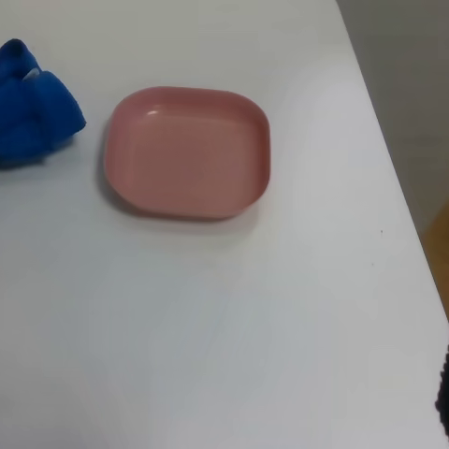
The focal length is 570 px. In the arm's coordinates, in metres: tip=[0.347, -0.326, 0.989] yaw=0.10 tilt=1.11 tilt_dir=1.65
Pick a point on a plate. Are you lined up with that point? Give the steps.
Plate: at (186, 152)
Where the gripper would land if lowered vertically: below the picture
Offset right in the picture ≈ 0.008 m
Offset up in the picture ≈ 0.332 m
Picture right, in the arm's axes = (cos(yaw), sin(yaw)) = (cos(0.10), sin(0.10)) = (0.995, 0.100)
Picture up, in the arm's axes = (-sin(yaw), cos(yaw)) = (-0.100, 0.995)
Move = offset right · picture right + offset up · picture up = 0.008 · (0.995, 0.100) + 0.332 · (-0.100, 0.995) = (-0.025, 0.331) m
Goal = tip + move = (0.347, -0.326) + (-0.025, 0.331) = (0.322, 0.005) m
Length of the move = √((-0.025)² + 0.331²) = 0.332 m
Lined up (within 0.02 m)? 0.332 ≥ 0.02, so no
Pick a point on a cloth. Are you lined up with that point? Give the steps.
Cloth: at (15, 118)
Where the gripper would land if lowered vertically: below the picture
Offset right in the picture ≈ -0.129 m
Offset up in the picture ≈ 0.303 m
Picture right, in the arm's axes = (cos(yaw), sin(yaw)) = (cos(0.10), sin(0.10)) = (0.995, 0.100)
Picture up, in the arm's axes = (-sin(yaw), cos(yaw)) = (-0.100, 0.995)
Move = offset right · picture right + offset up · picture up = -0.129 · (0.995, 0.100) + 0.303 · (-0.100, 0.995) = (-0.159, 0.289) m
Goal = tip + move = (0.347, -0.326) + (-0.159, 0.289) = (0.188, -0.037) m
Length of the move = √((-0.159)² + 0.289²) = 0.330 m
Lined up (within 0.02 m)? 0.330 ≥ 0.02, so no
